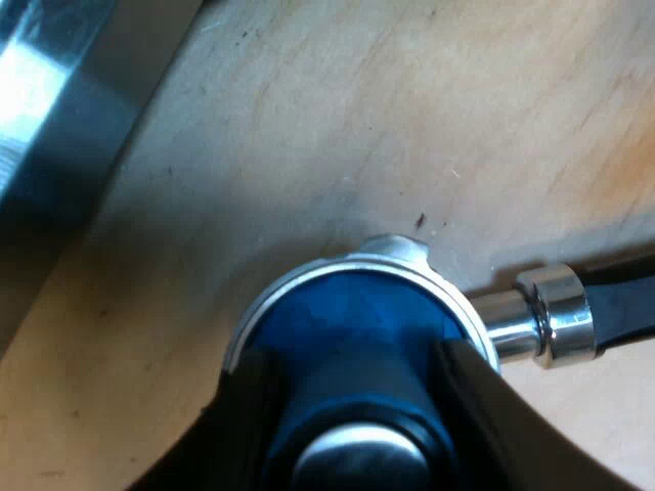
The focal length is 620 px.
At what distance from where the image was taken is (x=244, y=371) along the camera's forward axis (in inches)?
4.18

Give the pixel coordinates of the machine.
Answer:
(51, 102)

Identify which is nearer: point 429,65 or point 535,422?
point 535,422

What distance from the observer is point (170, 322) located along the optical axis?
0.484ft

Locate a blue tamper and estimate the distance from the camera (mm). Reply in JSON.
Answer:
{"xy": [348, 317], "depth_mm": 120}

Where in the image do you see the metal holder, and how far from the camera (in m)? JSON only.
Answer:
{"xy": [307, 274], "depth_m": 0.126}

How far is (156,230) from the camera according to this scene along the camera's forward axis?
0.480 ft

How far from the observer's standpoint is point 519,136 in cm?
15.7

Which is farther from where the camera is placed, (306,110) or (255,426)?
(306,110)

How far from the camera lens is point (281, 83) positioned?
14.9cm

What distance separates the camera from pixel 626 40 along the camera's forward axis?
0.522ft

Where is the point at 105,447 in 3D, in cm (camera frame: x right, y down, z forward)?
(-5.4, 4.4, 14.7)

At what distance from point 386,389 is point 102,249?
3.39 inches

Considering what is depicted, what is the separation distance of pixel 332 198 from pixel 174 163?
3.8 centimetres

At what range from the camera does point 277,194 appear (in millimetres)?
150

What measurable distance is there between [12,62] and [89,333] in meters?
0.063

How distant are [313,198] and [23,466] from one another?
0.092 m

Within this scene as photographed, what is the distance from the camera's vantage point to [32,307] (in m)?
0.143

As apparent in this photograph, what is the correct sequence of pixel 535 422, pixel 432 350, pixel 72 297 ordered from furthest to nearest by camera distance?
pixel 72 297, pixel 432 350, pixel 535 422

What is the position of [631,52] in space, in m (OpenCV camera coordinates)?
(0.075, -0.053, 0.159)
